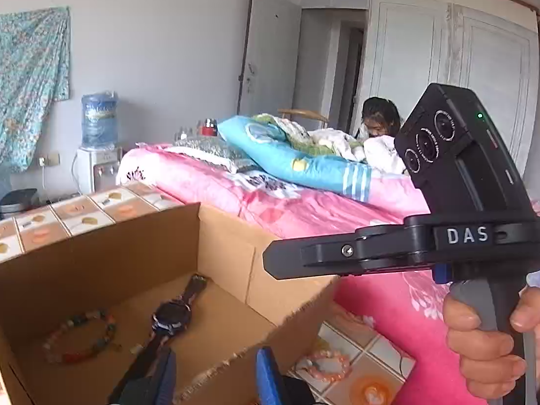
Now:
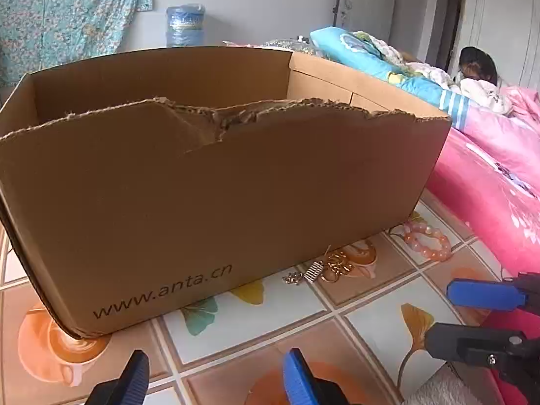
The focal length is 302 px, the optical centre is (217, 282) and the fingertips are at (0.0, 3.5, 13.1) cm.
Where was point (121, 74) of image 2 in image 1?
[53, 264]
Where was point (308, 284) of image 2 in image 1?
out of view
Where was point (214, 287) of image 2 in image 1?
out of view
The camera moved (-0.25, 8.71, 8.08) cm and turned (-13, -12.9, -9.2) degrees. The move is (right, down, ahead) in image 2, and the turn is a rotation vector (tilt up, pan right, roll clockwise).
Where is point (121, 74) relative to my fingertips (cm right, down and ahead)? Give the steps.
In image 1: (53, 264)
Lens distortion: too large to triangulate
Depth ≈ 22.9 cm
Right of the camera ≈ -9.2 cm
Down from the camera ≈ -19.9 cm
From the fingertips = (right, down, depth) − fingertips = (-9.2, -19.9, 22.9) − (0.0, 3.5, 13.1) = (-9.2, -23.4, 9.8) cm
Between the fingers? no
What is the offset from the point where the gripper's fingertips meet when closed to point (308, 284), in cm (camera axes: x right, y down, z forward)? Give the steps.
In image 1: out of view, so can't triangulate
Depth ≈ 18.5 cm
Right of the camera ≈ 5.8 cm
Down from the camera ≈ 0.2 cm
From the fingertips = (right, down, depth) − fingertips = (5.8, 0.2, 18.5) − (0.0, 3.5, 13.1) = (5.8, -3.3, 5.4) cm
Between the fingers? no
